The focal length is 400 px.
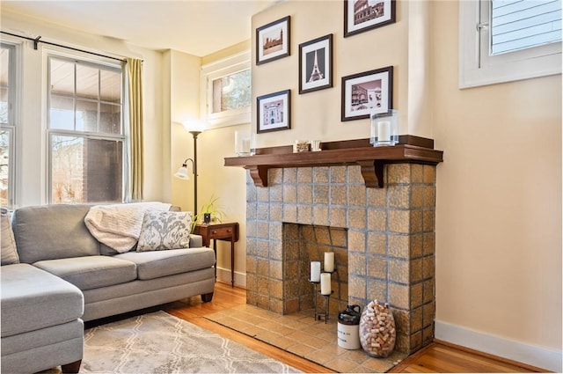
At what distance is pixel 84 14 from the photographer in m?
3.57

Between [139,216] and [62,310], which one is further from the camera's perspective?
[139,216]

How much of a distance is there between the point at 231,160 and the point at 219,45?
64.3 inches

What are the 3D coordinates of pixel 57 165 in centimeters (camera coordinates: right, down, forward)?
(-219, -21, 387)

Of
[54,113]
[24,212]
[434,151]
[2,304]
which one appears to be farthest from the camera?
[54,113]

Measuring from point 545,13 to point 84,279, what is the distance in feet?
11.3

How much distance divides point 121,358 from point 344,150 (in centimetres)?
190

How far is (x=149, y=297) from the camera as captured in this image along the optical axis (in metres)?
3.18

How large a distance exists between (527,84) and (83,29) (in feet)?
12.7

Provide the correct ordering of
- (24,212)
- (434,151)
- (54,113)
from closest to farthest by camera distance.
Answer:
(434,151) < (24,212) < (54,113)

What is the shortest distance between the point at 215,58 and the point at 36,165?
2.17m

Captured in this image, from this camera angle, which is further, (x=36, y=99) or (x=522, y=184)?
(x=36, y=99)

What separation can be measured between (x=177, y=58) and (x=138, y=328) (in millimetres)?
2980

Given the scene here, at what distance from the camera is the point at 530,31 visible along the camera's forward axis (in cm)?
237

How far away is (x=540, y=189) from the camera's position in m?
2.30

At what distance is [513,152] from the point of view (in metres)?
2.40

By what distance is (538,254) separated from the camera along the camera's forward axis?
2.31m

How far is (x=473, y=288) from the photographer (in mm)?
2566

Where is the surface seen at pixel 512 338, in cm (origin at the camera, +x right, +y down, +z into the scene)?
(140, 92, 240)

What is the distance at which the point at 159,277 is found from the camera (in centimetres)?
326

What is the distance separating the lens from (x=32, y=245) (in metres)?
3.18

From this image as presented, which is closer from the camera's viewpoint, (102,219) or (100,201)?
(102,219)

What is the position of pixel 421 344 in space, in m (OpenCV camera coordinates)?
(0.93, 1.04, 2.61)
